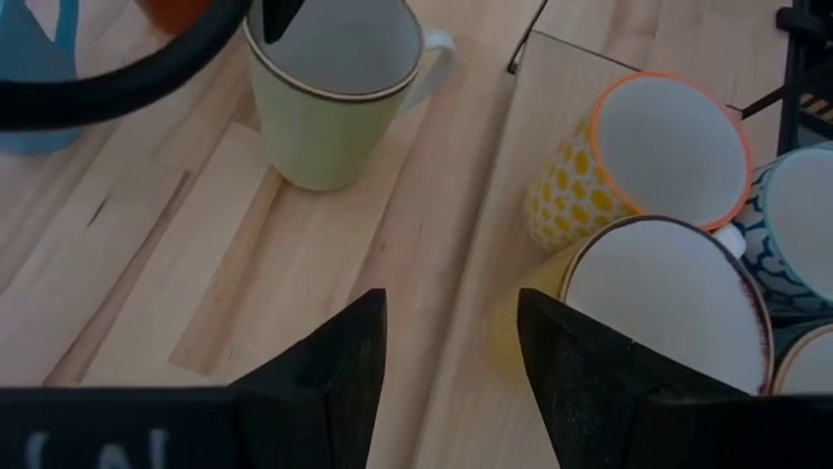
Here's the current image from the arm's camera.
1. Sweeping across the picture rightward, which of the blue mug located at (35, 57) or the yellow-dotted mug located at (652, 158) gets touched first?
the blue mug
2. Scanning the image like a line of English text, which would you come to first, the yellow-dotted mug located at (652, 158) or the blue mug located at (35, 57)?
the blue mug
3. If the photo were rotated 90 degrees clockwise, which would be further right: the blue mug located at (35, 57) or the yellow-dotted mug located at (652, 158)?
the blue mug
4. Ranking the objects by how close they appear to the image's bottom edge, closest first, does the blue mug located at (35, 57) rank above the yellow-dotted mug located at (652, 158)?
no
